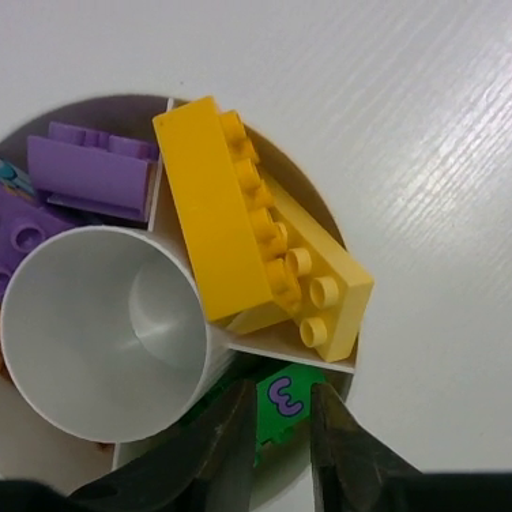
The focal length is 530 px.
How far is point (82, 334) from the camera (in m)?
0.182
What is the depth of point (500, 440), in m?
0.266
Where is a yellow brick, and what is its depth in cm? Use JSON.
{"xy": [236, 245], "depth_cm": 15.2}
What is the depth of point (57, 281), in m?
0.161
